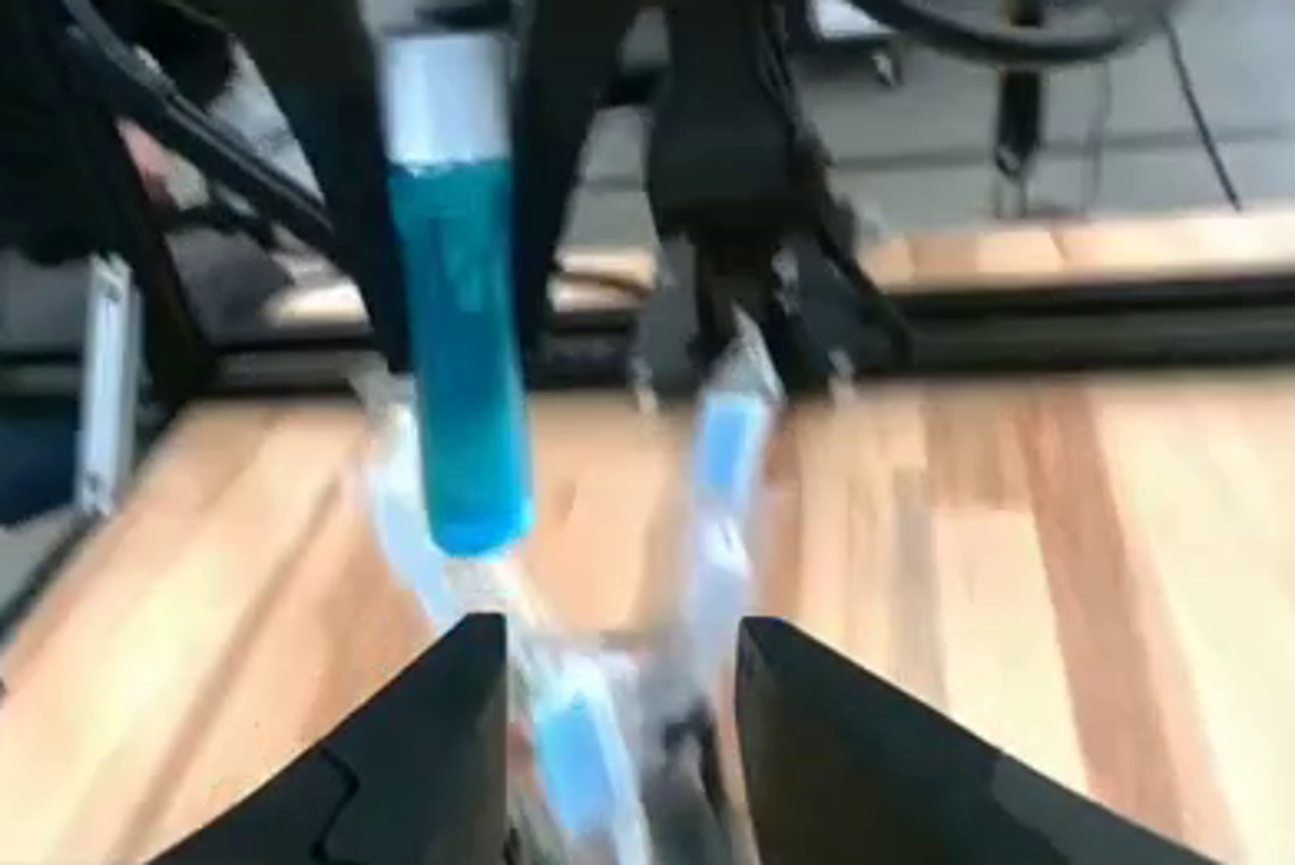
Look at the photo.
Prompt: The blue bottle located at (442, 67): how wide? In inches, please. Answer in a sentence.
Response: A grasp on the blue bottle located at (442, 67) requires a jaw opening of about 0.7 inches.

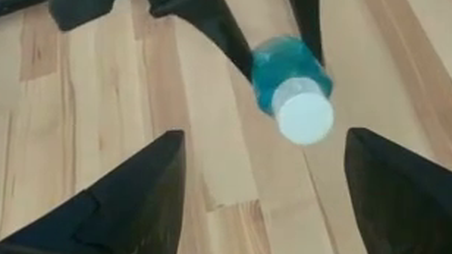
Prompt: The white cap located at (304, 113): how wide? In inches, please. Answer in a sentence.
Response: A grasp on the white cap located at (304, 113) requires a jaw opening of about 0.9 inches.

